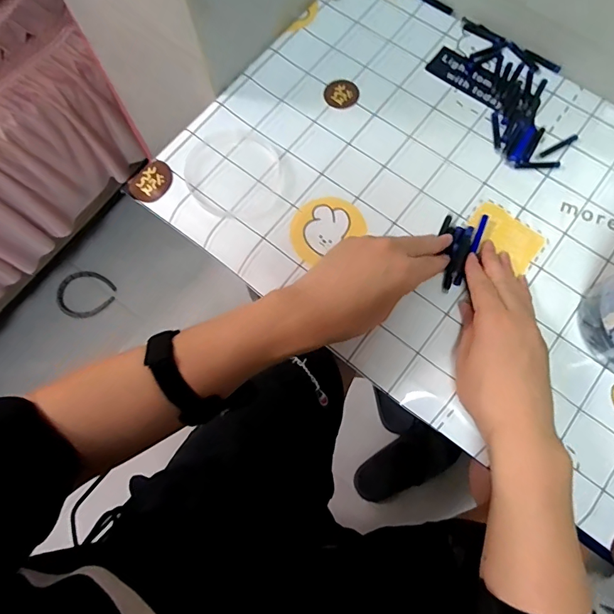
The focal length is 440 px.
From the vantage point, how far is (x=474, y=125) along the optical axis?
0.496m

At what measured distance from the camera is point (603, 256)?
446 mm

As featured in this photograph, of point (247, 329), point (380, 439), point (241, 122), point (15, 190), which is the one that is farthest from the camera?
point (380, 439)

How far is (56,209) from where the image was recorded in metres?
1.040

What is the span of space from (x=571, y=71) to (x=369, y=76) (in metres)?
0.232

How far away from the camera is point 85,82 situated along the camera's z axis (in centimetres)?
88.0

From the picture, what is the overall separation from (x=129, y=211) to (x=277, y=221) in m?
0.925

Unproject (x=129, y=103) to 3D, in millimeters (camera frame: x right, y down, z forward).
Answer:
(-502, -575, 1249)

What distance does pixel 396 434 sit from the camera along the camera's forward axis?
3.610ft

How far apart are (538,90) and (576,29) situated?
6.9cm

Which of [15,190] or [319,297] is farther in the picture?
[15,190]

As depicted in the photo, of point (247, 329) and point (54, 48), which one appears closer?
point (247, 329)

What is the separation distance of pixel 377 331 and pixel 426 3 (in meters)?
0.429

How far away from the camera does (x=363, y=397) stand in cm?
110.0

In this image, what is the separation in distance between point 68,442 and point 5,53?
0.869 m

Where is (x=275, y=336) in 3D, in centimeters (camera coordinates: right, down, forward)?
(-2.4, 2.3, 34.8)

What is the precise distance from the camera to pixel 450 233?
1.478ft

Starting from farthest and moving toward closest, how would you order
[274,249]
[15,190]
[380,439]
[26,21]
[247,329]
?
[380,439] > [15,190] > [26,21] > [274,249] > [247,329]

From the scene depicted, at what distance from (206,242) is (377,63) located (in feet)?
0.978

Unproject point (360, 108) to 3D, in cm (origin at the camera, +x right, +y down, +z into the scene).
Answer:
(6.2, -22.9, 50.9)

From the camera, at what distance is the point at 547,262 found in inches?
17.59

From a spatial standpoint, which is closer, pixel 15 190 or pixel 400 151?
pixel 400 151

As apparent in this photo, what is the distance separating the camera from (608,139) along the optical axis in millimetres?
487
